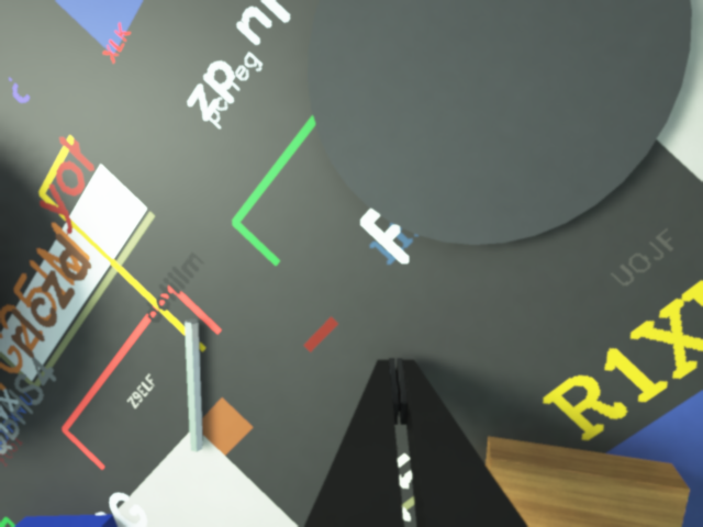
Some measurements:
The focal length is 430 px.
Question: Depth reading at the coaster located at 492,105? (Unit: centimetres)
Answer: 11.6cm

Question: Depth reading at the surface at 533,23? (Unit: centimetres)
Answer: 11.0cm

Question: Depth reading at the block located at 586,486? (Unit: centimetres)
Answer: 12.6cm

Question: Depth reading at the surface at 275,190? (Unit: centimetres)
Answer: 14.1cm

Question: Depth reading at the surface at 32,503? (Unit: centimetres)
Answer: 20.6cm

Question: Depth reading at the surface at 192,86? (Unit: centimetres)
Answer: 13.9cm

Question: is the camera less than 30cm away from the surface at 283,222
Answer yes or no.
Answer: yes

